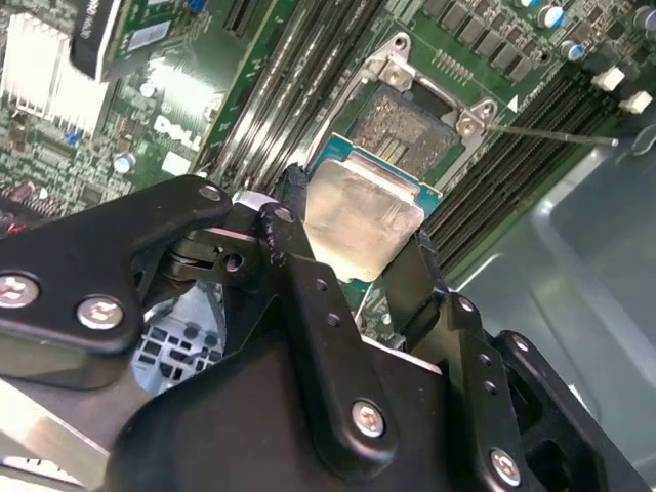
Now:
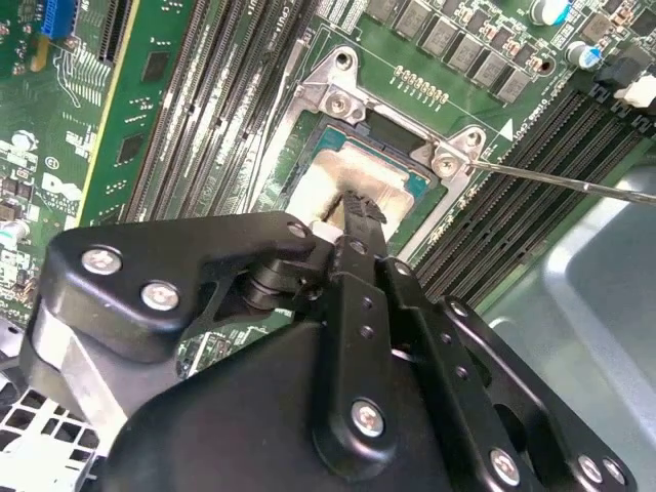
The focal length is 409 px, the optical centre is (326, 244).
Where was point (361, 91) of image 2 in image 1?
[410, 67]
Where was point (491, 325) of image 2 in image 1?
[489, 260]
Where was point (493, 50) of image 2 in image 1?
[508, 43]
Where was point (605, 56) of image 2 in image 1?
[587, 53]
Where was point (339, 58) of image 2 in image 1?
[397, 42]
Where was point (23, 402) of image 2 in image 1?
hidden
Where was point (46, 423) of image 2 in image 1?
hidden
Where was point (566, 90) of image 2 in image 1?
[557, 76]
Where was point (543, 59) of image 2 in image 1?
[543, 52]
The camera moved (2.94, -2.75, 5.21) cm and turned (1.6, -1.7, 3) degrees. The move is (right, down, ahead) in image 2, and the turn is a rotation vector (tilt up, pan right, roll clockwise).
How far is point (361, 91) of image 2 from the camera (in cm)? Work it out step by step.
Same point in image 1: (410, 67)
Lens distortion: small
Corrected for the turn = (410, 67) rotated by (-1.6, 1.7, -3) degrees = (413, 75)
Shift in x = 413 - 361 = 52 px
Pixels from centre = 413 - 326 = 87 px
Depth = (focal length · move right - pixels from centre · move ahead) / shift = (409 · 2.94 - 87 · 5.21) / 52 = (1202.46 - 453.27) / 52 = 749.19 / 52 = 14.4 cm
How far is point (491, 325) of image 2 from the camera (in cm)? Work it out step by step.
Same point in image 1: (489, 260)
Lens distortion: small
Corrected for the turn = (489, 260) rotated by (-1.6, 1.7, -3) degrees = (504, 263)
Shift in y = 263 - 325 = -62 px
Pixels from centre = 263 - 244 = 19 px
Depth = (focal length · move down - pixels from centre · move ahead) / shift = (409 · (-2.75) - 19 · 5.21) / (-62) = (-1124.75 - 98.99) / (-62) = -1223.74 / (-62) = 19.7 cm
